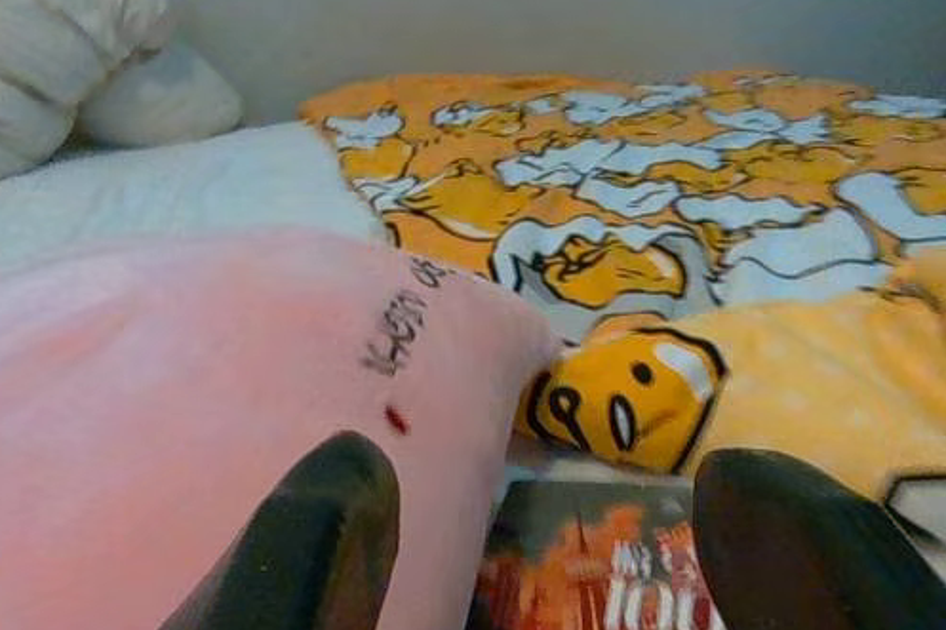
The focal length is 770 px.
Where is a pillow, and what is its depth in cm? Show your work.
Pixel: (170, 99)
Edge pixels: (93, 139), (220, 75)
Size in pixels = sqrt((220 - 93)^2 + (139 - 75)^2) = 142 px
True size ≈ 19.3 cm
Depth = focal length * true size / size in pixels = 770 * 19.3 / 142 = 104.7 cm
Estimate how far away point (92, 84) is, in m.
0.95
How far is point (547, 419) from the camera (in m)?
0.39
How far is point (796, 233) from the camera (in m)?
0.61
